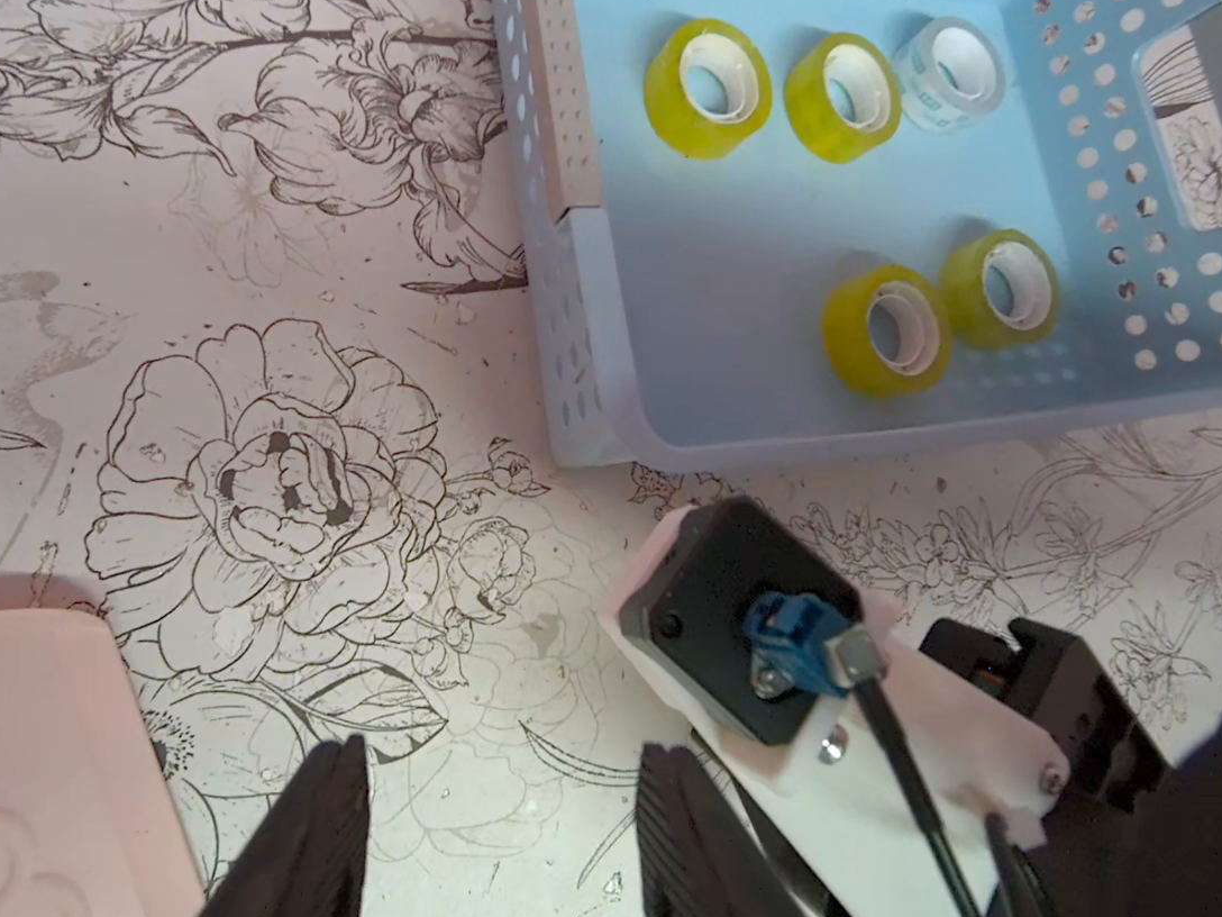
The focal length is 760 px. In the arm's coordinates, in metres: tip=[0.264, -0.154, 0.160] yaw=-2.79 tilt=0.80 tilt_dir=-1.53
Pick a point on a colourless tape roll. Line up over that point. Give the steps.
Colourless tape roll: at (951, 73)
Spot straight below the gripper: (365, 671)
Gap right in the image: about 0.261 m
Gap up in the image: about 0.239 m
Image right, in the arm's axes = (cos(yaw), sin(yaw)) = (cos(-2.79), sin(-2.79)) = (-0.939, -0.344)
Image up, in the arm's axes = (-sin(yaw), cos(yaw)) = (0.344, -0.939)
Move = gap right * image right + gap up * image up = 0.261 * (-0.939, -0.344) + 0.239 * (0.344, -0.939) = (-0.163, -0.314) m
Target = tip + move = (0.264, -0.154) + (-0.163, -0.314) = (0.101, -0.468) m
Length of the move = sqrt((-0.163)^2 + (-0.314)^2) = 0.354 m
Lined up already (within 0.02 m)? 0.354 >= 0.02, so no
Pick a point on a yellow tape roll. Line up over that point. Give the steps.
Yellow tape roll: at (712, 50)
Spot straight below the gripper: (365, 671)
Gap right in the image: about 0.125 m
Gap up in the image: about 0.215 m
Image right, in the arm's axes = (cos(yaw), sin(yaw)) = (cos(-2.79), sin(-2.79)) = (-0.939, -0.344)
Image up, in the arm's axes = (-sin(yaw), cos(yaw)) = (0.344, -0.939)
Move = gap right * image right + gap up * image up = 0.125 * (-0.939, -0.344) + 0.215 * (0.344, -0.939) = (-0.043, -0.245) m
Target = tip + move = (0.264, -0.154) + (-0.043, -0.245) = (0.221, -0.399) m
Length of the move = sqrt((-0.043)^2 + (-0.245)^2) = 0.249 m
Lined up already (within 0.02 m)? 0.249 >= 0.02, so no
